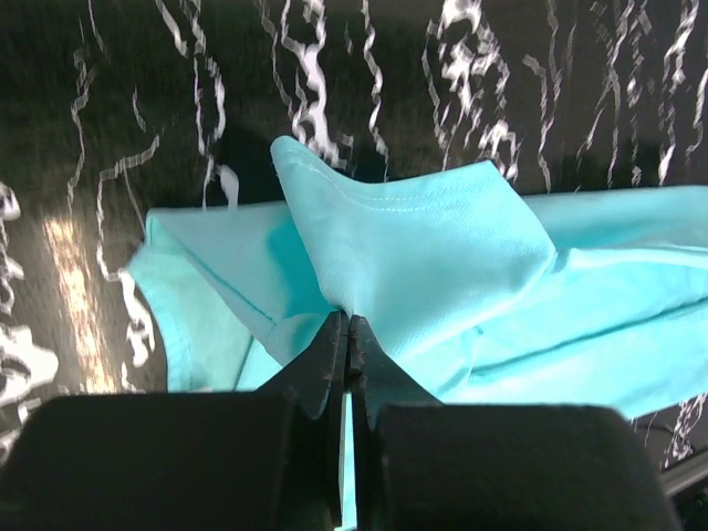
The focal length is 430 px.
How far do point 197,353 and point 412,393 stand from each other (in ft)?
0.61

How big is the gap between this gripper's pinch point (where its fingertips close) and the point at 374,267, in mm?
90

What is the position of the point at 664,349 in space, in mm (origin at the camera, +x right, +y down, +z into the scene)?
(309, 80, 426)

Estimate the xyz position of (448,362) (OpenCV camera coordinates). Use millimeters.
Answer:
(67, 67, 311)

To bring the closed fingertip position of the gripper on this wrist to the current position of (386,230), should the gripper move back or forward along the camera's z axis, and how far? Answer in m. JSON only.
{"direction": "forward", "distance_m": 0.097}

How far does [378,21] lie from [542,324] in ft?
0.83

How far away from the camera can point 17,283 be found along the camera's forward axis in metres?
0.20

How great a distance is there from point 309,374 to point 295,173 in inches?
5.60

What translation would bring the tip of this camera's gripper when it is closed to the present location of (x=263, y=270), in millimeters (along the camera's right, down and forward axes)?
(-45, -19, 72)

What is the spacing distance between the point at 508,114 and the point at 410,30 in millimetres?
90

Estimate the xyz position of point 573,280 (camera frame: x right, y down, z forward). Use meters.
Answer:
(0.175, 0.009, 0.344)

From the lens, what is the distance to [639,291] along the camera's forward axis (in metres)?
0.39

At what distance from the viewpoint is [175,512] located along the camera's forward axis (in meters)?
0.03

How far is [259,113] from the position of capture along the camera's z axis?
0.23m

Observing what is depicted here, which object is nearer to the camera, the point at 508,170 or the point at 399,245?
the point at 399,245

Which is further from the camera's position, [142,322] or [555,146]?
[555,146]

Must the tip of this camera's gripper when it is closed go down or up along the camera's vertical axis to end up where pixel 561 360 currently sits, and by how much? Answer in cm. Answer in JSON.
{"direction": "down", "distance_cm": 5.8}

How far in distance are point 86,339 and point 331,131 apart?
0.17 meters

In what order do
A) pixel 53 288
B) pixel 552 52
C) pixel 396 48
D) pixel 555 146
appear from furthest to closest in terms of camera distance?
pixel 555 146 → pixel 552 52 → pixel 396 48 → pixel 53 288

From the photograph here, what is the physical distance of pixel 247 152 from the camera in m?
0.23

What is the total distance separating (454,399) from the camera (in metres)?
0.32

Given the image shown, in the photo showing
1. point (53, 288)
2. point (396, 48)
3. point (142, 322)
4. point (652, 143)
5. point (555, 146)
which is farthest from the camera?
point (652, 143)

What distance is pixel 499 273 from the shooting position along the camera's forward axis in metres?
0.26

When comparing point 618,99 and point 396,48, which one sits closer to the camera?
point 396,48

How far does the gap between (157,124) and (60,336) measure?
0.12m

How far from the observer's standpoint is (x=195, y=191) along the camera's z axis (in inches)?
8.76

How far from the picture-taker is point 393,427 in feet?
0.11
